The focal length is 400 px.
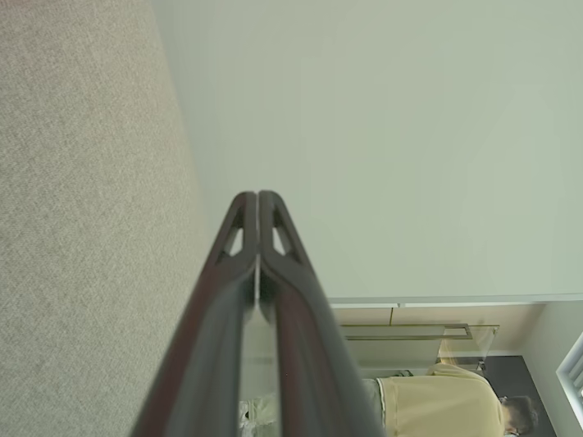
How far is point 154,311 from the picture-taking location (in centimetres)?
30.5

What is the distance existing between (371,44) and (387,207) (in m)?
0.336

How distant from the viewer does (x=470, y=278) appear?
95.9cm

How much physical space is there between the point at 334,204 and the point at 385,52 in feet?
1.038

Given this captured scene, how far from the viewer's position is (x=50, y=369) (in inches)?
7.47

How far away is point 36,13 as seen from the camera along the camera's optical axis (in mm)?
166

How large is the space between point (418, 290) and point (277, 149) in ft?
1.614

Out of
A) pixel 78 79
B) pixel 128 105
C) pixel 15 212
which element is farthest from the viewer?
pixel 128 105

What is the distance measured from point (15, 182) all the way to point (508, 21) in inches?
28.45

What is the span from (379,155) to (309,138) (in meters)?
0.137

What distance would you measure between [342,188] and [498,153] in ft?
0.948

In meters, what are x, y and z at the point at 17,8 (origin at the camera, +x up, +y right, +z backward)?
(0.093, -0.122, -0.154)

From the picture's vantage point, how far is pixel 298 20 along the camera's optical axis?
621mm

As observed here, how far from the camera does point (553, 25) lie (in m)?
0.634

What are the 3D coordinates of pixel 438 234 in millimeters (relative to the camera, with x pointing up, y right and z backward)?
(-32, 307, -888)

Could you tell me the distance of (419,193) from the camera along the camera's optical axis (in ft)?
2.719

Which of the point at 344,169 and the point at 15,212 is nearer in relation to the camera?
the point at 15,212

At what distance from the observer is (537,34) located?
0.643 m

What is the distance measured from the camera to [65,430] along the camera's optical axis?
0.204m

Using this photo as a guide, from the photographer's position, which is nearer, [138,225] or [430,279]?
[138,225]

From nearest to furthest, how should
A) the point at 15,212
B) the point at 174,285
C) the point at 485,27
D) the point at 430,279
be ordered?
1. the point at 15,212
2. the point at 174,285
3. the point at 485,27
4. the point at 430,279

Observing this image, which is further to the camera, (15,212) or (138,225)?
(138,225)

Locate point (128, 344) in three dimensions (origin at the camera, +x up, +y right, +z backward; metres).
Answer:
(-0.085, -0.110, -0.264)
